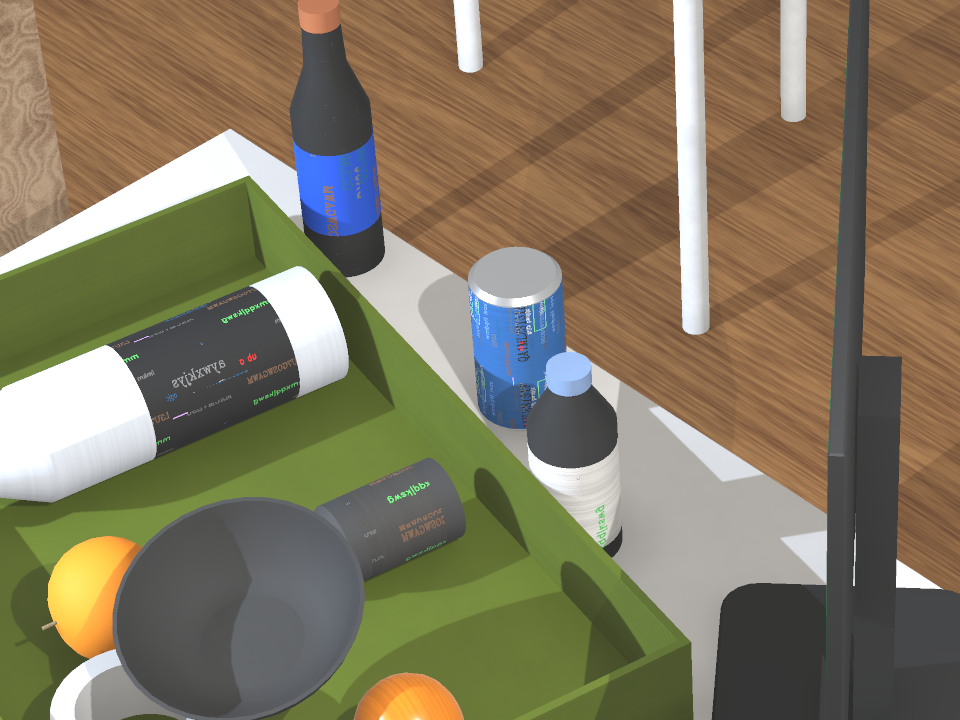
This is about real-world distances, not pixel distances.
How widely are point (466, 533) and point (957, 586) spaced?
0.937 meters

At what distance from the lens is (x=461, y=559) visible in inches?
89.99

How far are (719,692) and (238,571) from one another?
1.058ft

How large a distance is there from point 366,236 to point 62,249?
0.246 metres

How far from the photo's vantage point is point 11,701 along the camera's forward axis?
2208 mm

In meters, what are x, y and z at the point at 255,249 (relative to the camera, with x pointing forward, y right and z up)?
(2.550, -0.172, 0.084)

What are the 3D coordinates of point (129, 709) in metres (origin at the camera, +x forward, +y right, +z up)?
(2.187, -0.230, -0.229)

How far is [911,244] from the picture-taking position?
3.513 m

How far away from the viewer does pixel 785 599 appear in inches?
87.67

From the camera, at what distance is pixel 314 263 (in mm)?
2444

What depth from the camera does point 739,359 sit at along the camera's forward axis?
133.39 inches

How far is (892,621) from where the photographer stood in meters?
2.061

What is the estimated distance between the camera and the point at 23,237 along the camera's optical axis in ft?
9.844

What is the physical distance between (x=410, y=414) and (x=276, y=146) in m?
1.369

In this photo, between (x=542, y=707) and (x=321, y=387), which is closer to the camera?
(x=542, y=707)

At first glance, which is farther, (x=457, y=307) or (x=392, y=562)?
(x=457, y=307)
